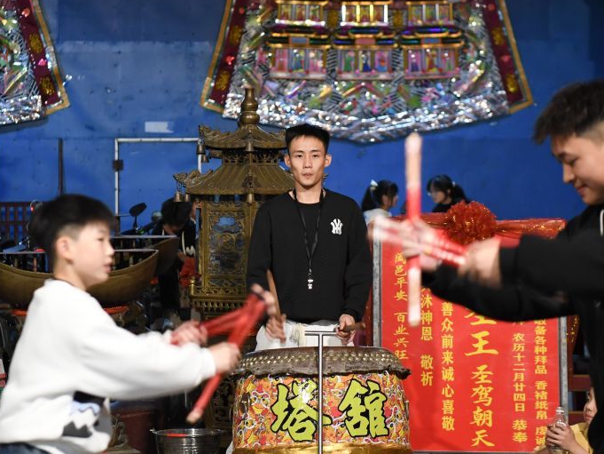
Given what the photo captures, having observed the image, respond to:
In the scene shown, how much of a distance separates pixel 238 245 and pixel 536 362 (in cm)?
172

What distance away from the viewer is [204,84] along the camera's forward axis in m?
11.7

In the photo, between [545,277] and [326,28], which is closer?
[545,277]

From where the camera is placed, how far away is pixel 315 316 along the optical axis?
4.99 m

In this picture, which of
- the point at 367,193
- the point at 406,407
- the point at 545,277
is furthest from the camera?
the point at 367,193

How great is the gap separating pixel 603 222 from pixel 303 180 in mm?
2632

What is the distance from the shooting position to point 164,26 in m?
11.8

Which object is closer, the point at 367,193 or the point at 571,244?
the point at 571,244

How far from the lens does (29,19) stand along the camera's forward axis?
11729mm

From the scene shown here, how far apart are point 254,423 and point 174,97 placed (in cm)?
769

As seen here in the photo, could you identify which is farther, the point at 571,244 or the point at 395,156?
the point at 395,156

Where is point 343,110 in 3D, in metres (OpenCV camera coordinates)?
(0.45, -1.26, 11.59)

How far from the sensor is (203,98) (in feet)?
38.5

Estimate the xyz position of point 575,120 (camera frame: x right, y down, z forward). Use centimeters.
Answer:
(62, -24, 241)

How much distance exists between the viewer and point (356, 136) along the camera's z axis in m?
11.6

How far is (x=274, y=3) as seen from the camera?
1159 centimetres

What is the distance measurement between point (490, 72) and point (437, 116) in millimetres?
740

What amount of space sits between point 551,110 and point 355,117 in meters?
9.16

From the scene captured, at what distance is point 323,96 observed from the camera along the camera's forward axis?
11604 millimetres

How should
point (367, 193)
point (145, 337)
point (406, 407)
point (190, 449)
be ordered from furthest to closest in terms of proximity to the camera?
point (367, 193)
point (190, 449)
point (406, 407)
point (145, 337)

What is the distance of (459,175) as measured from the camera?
1167cm

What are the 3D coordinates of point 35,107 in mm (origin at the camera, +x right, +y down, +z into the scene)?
(-2904, -1298, 11795)

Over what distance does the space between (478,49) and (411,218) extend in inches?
378
